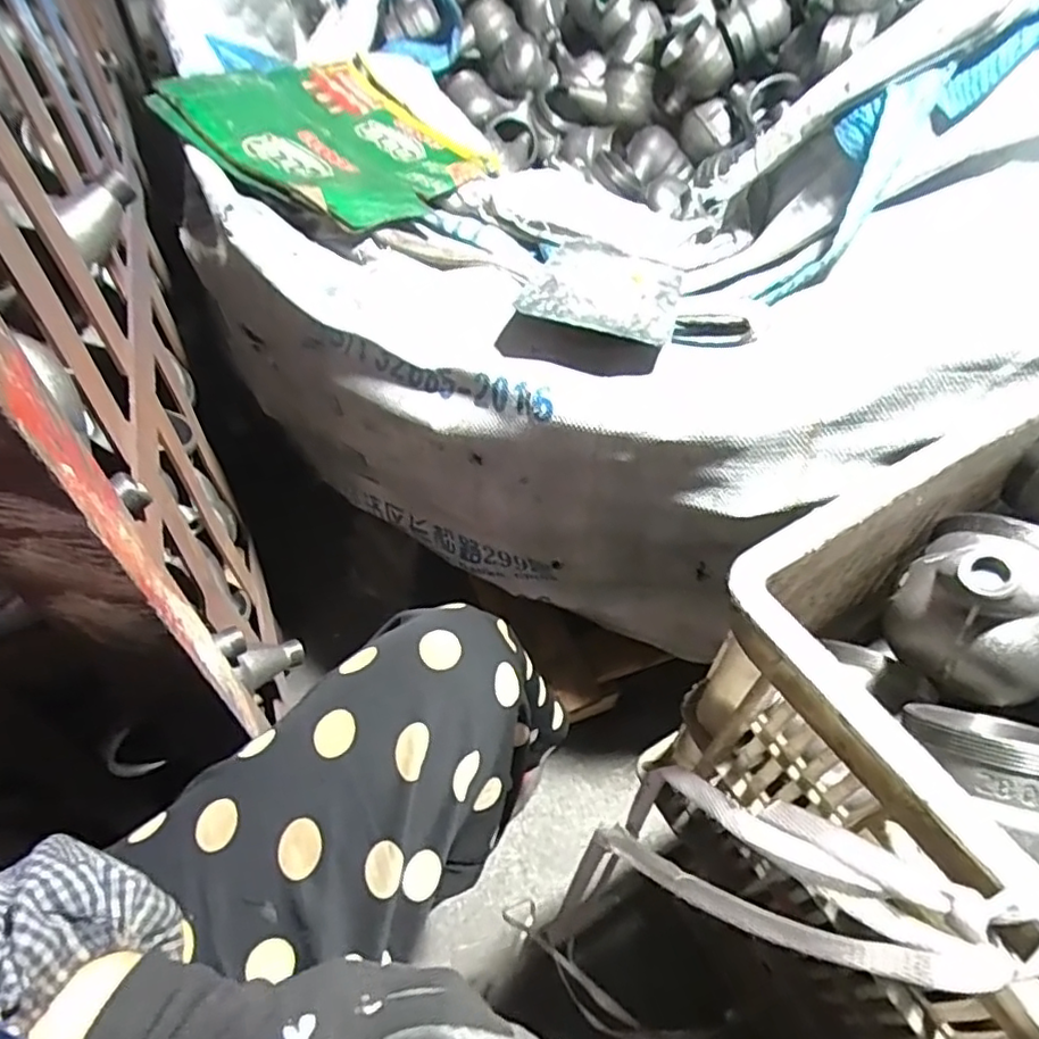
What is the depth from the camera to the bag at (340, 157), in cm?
73.0
